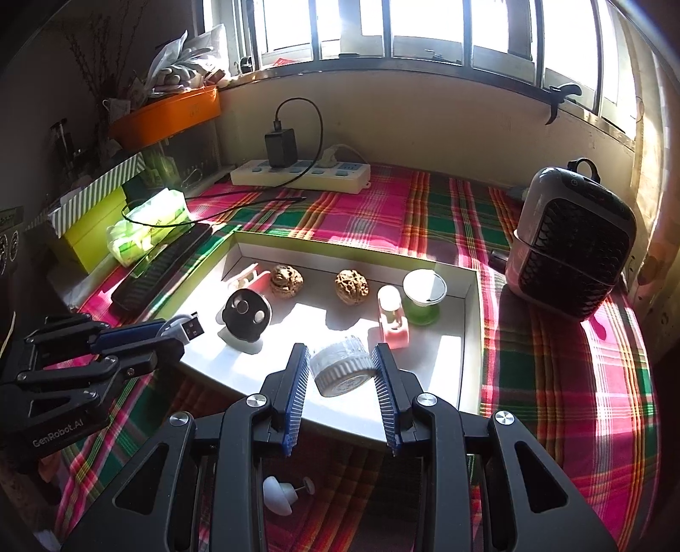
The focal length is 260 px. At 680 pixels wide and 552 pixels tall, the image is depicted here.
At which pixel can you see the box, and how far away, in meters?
[472,340], 0.170 meters

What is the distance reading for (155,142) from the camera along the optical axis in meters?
0.345

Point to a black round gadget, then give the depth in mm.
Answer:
(247, 316), 202 mm

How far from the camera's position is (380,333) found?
0.657 feet

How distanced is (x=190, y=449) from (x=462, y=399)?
0.164 meters

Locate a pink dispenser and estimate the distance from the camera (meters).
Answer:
(393, 321), 0.186 meters

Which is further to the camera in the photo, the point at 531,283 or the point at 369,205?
the point at 369,205

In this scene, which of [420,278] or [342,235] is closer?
[420,278]

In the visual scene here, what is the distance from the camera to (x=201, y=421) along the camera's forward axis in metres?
0.070

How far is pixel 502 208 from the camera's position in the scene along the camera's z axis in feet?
1.147

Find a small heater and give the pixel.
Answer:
[572, 244]

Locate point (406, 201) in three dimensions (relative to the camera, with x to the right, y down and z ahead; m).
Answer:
(0.101, -0.122, 0.361)

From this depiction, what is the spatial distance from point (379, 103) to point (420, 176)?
6.28 inches

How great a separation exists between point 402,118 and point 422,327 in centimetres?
39.1

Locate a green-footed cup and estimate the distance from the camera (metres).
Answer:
(423, 297), 0.184 metres

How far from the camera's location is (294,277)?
22.0cm

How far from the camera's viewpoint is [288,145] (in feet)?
1.312

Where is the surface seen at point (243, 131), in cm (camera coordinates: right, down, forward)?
(-21.9, -35.5, 50.4)

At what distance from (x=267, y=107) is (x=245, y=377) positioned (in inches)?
20.89

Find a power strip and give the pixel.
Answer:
[328,180]

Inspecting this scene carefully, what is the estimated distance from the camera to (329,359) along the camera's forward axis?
0.104 m

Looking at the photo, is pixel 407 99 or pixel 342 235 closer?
pixel 342 235

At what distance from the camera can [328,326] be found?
209 mm
